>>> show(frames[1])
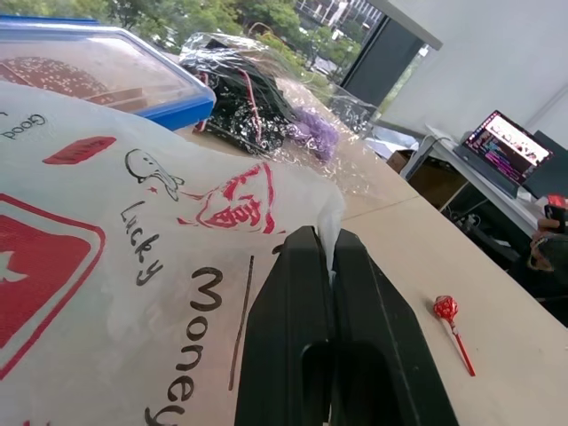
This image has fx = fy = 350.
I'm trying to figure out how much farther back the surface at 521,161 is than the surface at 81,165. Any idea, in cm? 128.7 cm
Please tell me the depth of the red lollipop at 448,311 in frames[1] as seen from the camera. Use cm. 37.9 cm
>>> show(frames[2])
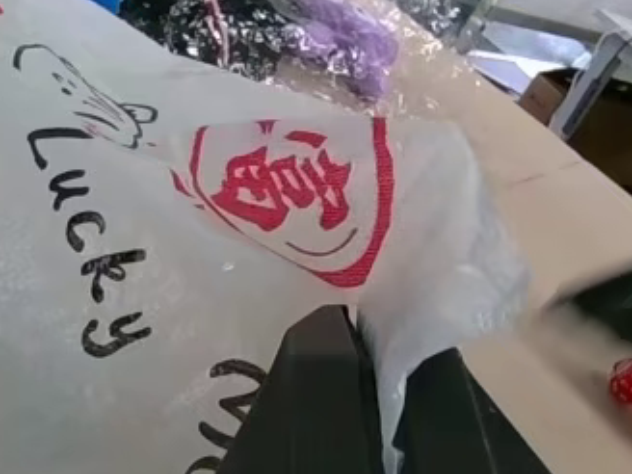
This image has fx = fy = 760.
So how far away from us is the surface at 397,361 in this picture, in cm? 7.6 cm
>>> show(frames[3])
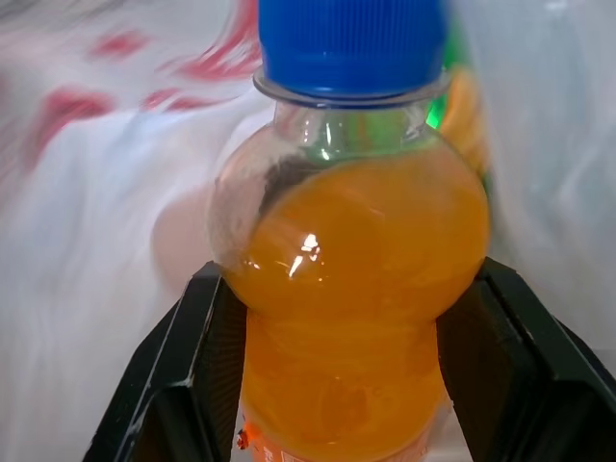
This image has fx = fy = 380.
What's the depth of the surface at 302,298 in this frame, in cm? 6.9 cm
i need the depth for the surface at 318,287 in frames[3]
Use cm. 6.8 cm
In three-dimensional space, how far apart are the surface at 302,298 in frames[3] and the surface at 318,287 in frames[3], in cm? 0.4 cm
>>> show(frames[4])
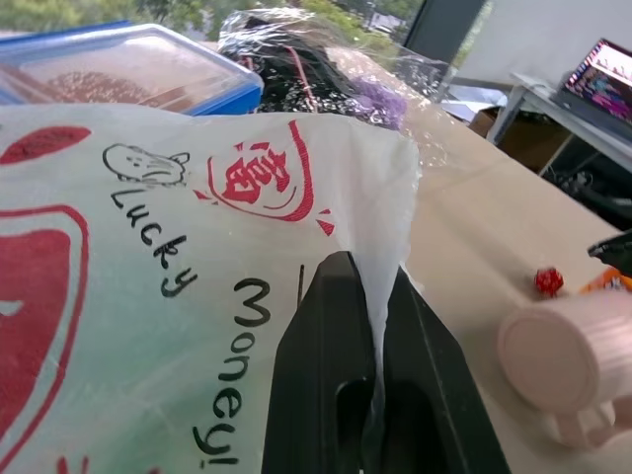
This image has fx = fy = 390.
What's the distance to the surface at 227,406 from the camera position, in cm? 8.9 cm
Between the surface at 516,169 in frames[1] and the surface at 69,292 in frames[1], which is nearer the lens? the surface at 69,292 in frames[1]
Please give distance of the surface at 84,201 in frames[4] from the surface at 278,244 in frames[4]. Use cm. 6.7 cm
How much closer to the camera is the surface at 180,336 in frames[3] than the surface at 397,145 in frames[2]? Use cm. 6.7 cm
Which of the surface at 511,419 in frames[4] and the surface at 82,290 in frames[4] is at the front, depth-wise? the surface at 82,290 in frames[4]
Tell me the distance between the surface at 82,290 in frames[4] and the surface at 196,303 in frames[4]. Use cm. 3.4 cm
